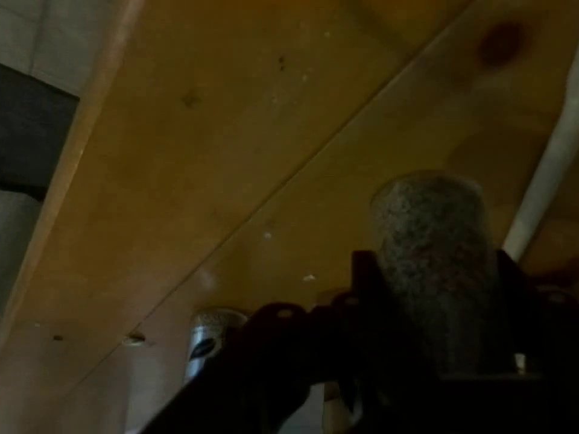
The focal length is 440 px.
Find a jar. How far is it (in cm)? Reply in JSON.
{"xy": [429, 235], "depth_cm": 14.0}
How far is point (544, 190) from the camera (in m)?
0.210
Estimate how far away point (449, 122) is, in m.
0.180
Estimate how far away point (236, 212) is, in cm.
22.9
